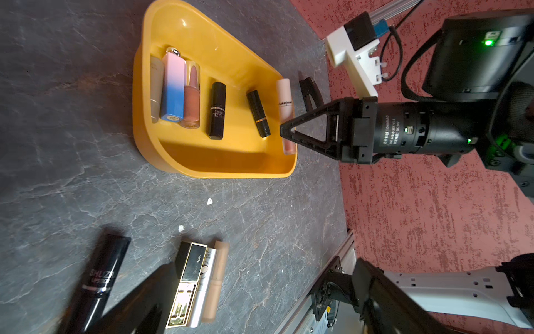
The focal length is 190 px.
Right or left: which way to slide the gripper toward the small dark tube at (x=97, y=283)? Reply in plain English.
The small dark tube at (x=97, y=283) is positioned to the gripper's left.
Teleop check: in the wrist view, should I jog up or down to line up with the small dark tube at (x=97, y=283), and how far? Roughly is fine. Reply in plain English.
In the end effector frame, the vertical misalignment between the approach axis and the small dark tube at (x=97, y=283) is 0.06 m down.
